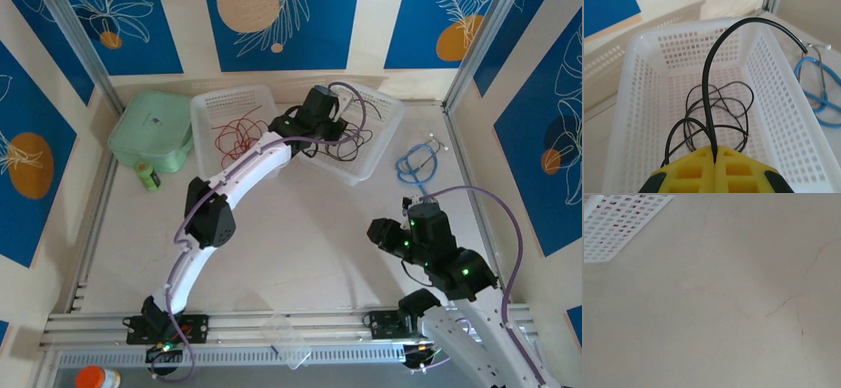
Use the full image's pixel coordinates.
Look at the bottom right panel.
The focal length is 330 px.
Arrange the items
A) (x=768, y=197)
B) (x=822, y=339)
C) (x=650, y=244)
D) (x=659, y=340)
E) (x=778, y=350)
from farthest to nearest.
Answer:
(x=650, y=244) > (x=659, y=340) > (x=768, y=197) > (x=778, y=350) > (x=822, y=339)

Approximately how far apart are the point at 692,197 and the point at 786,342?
230mm

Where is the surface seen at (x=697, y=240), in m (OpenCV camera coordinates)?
(-0.016, -0.061, 0.411)

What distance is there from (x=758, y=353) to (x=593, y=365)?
13.01 inches

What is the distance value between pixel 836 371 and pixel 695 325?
0.594ft

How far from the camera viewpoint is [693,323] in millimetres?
394

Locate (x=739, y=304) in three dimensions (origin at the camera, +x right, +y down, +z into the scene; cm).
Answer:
(2.8, 1.4, 34.8)

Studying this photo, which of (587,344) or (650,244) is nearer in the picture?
(650,244)

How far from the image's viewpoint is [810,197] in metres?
0.305

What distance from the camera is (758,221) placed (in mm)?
346

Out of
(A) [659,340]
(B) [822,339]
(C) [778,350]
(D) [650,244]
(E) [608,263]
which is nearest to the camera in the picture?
(B) [822,339]

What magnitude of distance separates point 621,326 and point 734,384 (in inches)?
9.09

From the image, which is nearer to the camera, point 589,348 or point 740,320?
point 740,320

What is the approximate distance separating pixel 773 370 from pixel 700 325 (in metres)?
0.112

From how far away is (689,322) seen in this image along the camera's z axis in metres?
0.400

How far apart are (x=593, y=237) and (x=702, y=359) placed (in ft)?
0.691

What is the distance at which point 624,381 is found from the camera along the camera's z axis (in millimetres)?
481

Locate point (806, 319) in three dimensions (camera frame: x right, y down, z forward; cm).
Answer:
(8.4, 2.4, 28.7)

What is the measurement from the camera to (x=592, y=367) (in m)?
0.551

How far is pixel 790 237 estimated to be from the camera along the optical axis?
0.314 metres

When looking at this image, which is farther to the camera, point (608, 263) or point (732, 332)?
point (608, 263)

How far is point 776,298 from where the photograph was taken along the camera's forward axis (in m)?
0.315

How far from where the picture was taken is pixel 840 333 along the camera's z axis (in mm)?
262
